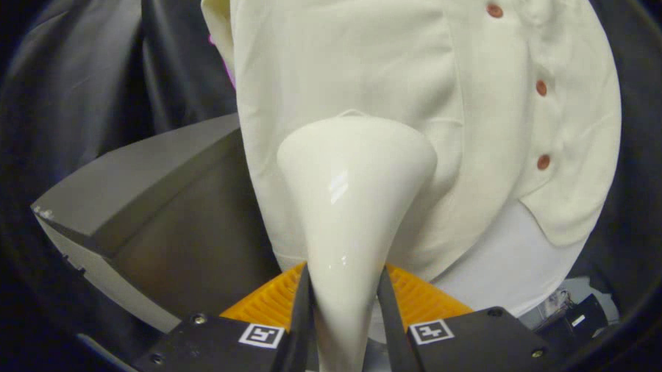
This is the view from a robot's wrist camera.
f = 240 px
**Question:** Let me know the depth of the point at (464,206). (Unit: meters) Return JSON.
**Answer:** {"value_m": 0.179}

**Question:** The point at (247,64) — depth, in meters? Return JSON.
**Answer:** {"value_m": 0.158}

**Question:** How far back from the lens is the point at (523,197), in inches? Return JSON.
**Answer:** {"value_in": 7.2}

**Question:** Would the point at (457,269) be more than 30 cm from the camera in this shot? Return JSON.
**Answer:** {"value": false}

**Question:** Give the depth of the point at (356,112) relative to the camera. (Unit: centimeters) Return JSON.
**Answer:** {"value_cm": 16.4}

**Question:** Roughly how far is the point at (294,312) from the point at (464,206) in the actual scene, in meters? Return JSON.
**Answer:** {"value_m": 0.160}

